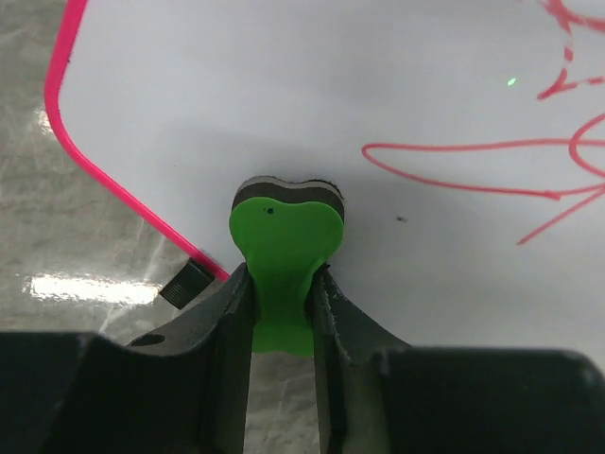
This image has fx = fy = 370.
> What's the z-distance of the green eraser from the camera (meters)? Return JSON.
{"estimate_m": 0.123}
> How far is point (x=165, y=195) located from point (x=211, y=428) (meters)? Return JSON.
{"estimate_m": 0.133}
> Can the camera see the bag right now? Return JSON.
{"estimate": false}
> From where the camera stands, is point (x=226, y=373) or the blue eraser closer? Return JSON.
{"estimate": null}
